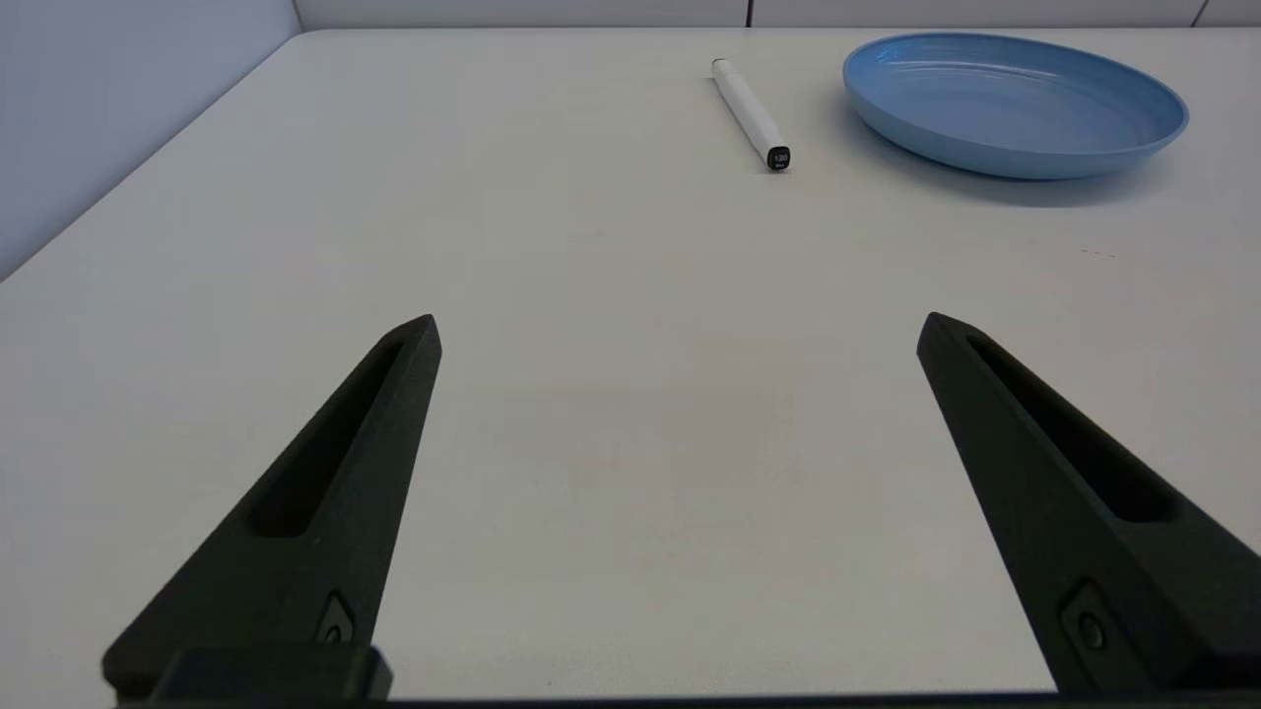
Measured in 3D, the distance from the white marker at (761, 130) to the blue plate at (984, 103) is 17.5cm.
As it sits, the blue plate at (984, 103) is 2.6cm tall.
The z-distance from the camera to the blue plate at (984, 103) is 43.4cm.
